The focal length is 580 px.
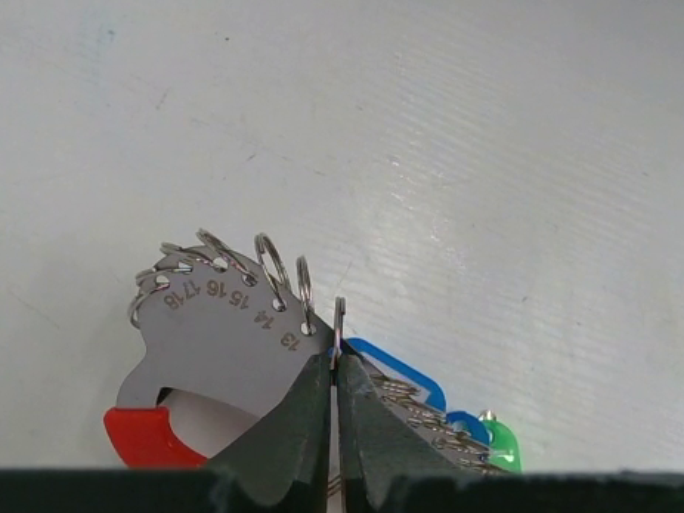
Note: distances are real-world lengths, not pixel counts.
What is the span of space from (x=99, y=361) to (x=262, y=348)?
0.09m

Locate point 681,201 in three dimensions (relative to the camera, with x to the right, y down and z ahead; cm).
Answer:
(14.2, -2.3, 24.4)

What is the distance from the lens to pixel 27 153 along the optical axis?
225 millimetres

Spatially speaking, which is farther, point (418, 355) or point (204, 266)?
point (418, 355)

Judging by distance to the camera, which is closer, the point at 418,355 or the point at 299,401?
the point at 299,401

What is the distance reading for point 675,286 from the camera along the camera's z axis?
23.3cm

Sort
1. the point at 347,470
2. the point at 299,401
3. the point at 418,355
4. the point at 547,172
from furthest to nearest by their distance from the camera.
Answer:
the point at 547,172
the point at 418,355
the point at 299,401
the point at 347,470

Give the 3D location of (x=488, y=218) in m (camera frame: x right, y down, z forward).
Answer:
(0.058, -0.015, 0.234)

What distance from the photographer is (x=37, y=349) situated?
0.20m

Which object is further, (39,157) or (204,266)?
(39,157)

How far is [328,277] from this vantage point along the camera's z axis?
22.2 centimetres

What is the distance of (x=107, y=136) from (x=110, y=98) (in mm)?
17

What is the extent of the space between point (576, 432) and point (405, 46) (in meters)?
0.17

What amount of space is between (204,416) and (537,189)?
15.7 cm

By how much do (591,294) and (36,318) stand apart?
0.21 metres

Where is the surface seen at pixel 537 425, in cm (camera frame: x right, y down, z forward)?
(7.3, 6.3, 21.2)

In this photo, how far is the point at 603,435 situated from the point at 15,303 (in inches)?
8.81

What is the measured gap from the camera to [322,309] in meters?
0.22

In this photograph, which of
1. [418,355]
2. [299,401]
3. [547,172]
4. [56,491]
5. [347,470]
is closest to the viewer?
[56,491]

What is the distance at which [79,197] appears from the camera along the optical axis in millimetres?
222

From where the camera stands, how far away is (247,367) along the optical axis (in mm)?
154

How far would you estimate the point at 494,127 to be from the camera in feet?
0.81

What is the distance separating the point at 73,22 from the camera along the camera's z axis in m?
0.24
